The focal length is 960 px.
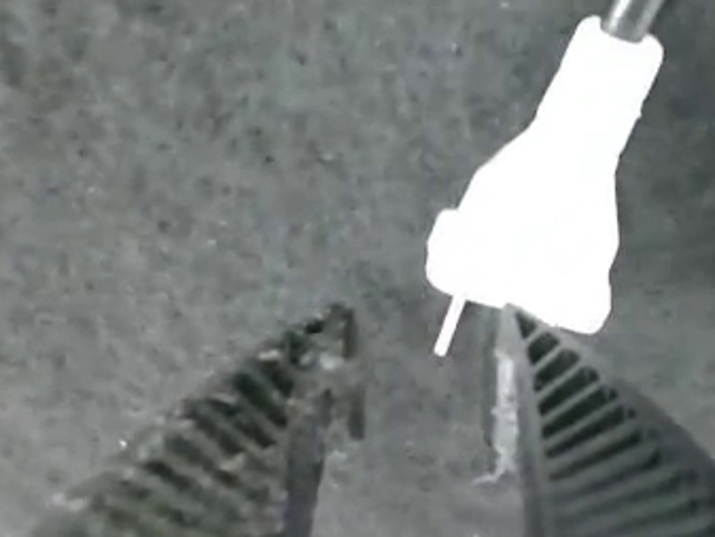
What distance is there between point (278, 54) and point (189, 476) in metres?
0.049

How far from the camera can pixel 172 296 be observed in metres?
0.145

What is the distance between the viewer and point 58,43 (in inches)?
4.61

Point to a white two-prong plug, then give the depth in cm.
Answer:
(535,215), 11.8 cm

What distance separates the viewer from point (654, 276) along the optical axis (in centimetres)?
12.8

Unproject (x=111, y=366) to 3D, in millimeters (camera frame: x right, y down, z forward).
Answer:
(-39, 15, 158)

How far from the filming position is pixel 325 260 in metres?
0.135

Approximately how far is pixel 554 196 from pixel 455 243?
0.015 m

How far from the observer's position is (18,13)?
115mm

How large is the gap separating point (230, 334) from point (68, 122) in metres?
0.041

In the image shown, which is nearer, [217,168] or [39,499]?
[217,168]

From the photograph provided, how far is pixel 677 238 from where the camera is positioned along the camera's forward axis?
0.123 metres

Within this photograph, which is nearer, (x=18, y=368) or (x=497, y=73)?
(x=497, y=73)

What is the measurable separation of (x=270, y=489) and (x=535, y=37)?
5.6 cm

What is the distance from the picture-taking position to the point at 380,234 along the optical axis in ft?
0.428

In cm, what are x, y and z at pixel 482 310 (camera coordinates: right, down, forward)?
(1.8, 0.6, 13.6)

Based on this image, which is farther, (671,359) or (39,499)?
(39,499)

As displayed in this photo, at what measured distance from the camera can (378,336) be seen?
14.4 cm
